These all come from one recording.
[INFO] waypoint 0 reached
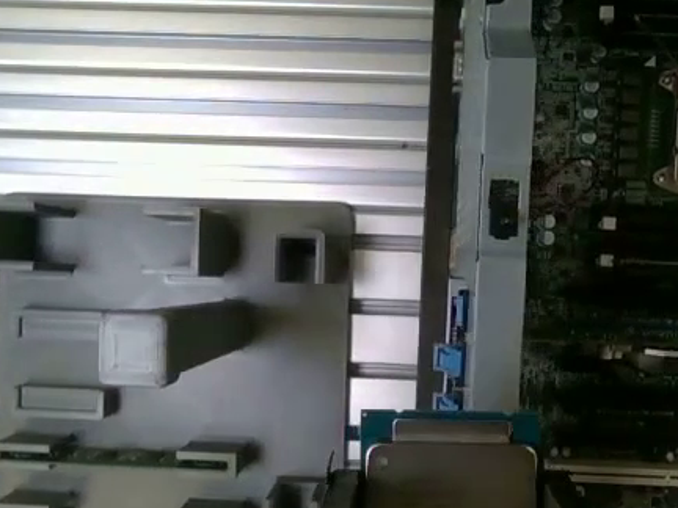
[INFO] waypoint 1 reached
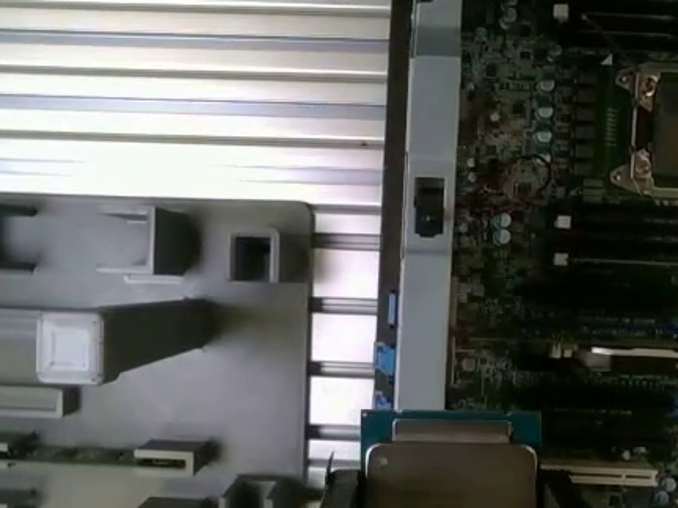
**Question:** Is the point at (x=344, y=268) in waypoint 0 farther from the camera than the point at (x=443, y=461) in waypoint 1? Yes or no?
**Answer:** yes

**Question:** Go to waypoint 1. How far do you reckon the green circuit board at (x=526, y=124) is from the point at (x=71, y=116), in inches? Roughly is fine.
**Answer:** 11

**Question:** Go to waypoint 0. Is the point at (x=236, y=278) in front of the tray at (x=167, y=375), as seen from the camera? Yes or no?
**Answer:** no

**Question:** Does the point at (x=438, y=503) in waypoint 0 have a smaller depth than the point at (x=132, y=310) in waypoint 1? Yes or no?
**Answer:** yes

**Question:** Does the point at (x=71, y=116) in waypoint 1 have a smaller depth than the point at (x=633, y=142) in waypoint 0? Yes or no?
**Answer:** no

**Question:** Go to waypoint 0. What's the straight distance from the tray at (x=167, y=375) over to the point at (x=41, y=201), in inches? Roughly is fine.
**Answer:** 8

